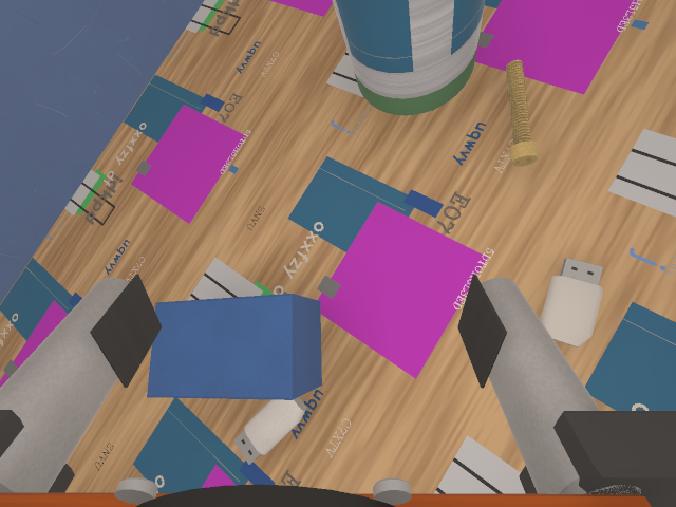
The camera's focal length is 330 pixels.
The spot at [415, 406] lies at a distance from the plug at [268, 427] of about 7 centimeters.
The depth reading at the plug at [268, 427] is 16 centimeters.
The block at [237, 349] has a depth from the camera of 14 centimeters.
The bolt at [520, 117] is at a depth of 17 centimeters.
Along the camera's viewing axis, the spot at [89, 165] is 44 centimeters out.
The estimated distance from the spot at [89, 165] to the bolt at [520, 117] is 50 centimeters.
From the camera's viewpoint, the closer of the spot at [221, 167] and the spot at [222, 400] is the spot at [222, 400].
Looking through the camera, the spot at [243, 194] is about 21 centimeters away.
